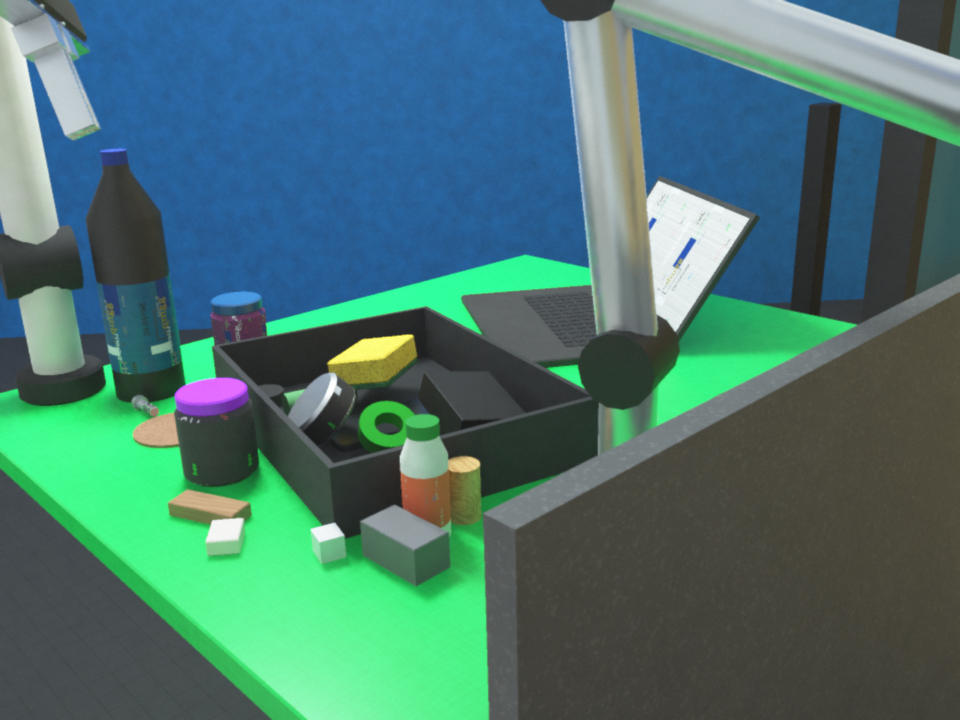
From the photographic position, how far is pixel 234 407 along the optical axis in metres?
0.935

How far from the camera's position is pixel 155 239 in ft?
3.708

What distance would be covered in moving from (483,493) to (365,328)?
400mm

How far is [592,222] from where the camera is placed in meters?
0.768

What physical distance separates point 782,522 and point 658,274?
0.858 m

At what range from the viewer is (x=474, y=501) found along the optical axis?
34.01 inches

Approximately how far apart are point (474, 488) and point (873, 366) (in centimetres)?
37.7

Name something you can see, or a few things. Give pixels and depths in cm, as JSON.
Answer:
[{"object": "laptop", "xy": [680, 275], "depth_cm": 134.2}, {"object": "bolt", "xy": [144, 405], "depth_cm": 113.1}]

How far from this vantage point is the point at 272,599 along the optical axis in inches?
30.05

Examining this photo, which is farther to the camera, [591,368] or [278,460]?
[278,460]

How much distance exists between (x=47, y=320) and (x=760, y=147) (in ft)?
12.194

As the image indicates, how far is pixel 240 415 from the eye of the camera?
3.082ft

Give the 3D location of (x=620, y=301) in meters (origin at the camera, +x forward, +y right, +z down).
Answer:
(0.776, 0.118, -0.049)

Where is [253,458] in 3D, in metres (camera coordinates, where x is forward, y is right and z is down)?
(0.968, -0.238, 0.103)

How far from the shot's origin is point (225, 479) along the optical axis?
94.7cm

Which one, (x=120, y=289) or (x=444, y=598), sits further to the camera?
(x=120, y=289)

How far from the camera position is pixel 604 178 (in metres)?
0.748

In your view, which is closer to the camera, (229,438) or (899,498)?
(899,498)
